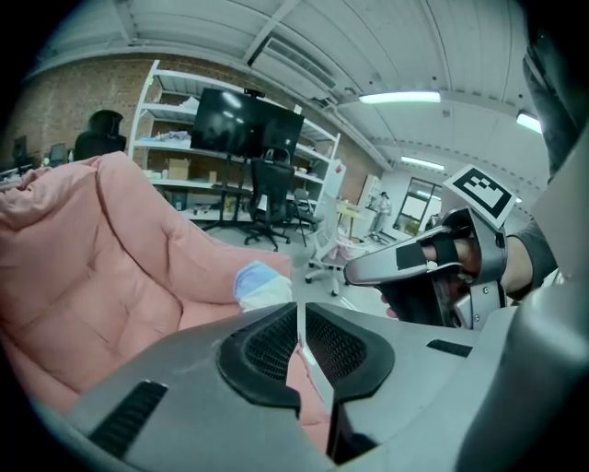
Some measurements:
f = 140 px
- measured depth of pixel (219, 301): 14.8 inches.
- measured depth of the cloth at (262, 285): 12.8 inches.
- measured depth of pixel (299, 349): 13.8 inches.
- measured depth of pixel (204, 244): 14.9 inches.
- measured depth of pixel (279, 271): 18.0 inches.
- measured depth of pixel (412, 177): 169.5 inches.
